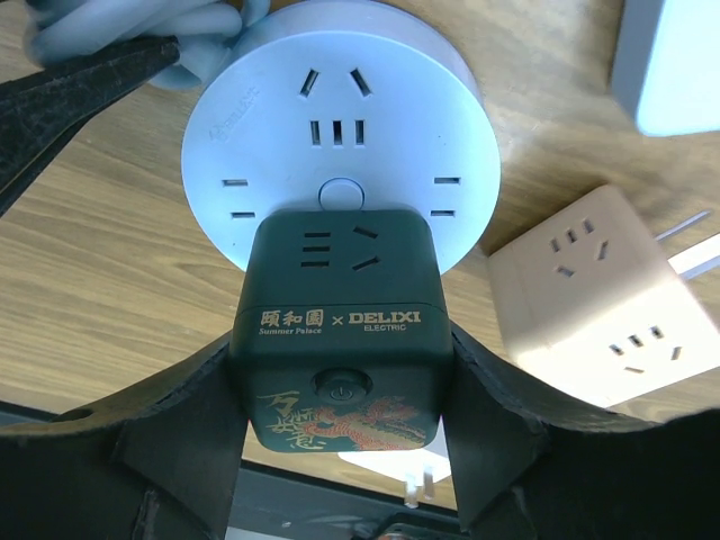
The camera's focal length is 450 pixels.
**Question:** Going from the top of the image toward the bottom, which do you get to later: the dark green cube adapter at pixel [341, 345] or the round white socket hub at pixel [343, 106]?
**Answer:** the dark green cube adapter

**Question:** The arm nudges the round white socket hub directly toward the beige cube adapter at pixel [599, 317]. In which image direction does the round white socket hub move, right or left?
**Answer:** right

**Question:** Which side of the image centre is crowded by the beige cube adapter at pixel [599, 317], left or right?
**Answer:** right

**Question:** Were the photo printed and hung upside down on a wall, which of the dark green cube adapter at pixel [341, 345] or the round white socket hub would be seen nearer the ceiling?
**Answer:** the dark green cube adapter

